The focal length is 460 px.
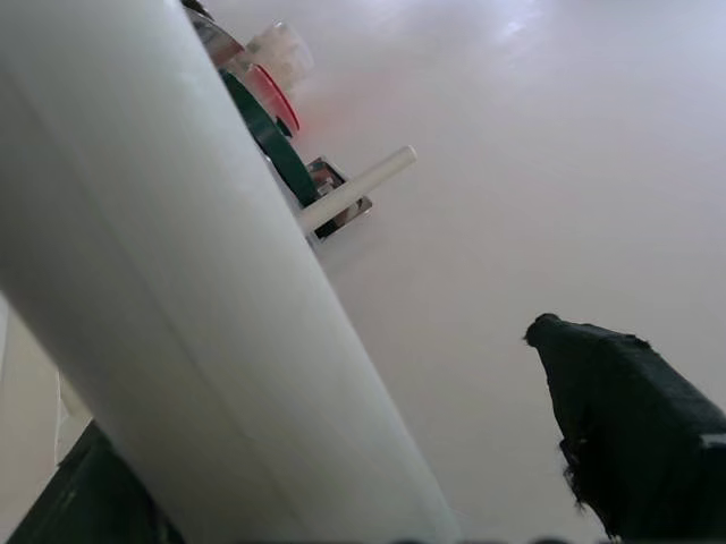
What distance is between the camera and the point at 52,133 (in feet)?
0.226

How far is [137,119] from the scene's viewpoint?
3.08 inches

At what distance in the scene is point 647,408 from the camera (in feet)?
0.218

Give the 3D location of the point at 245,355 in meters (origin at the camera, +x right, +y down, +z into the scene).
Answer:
(-0.019, 0.013, 0.072)

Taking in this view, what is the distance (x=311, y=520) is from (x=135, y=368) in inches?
1.36

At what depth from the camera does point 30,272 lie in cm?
6.8

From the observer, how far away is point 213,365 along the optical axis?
7.1cm

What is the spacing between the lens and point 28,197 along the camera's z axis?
2.57 inches

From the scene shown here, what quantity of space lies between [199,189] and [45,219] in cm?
2.2

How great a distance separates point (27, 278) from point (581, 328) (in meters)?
0.092

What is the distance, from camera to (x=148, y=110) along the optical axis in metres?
0.071

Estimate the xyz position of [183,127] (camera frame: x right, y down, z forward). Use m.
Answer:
(-0.031, -0.023, 0.077)

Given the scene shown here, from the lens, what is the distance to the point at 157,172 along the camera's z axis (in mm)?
83

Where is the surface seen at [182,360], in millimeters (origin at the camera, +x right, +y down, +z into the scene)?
(-28, 14, 70)

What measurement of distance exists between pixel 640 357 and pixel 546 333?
0.94 inches

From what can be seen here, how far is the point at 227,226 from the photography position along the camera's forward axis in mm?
79

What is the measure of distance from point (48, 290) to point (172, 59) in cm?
4.1
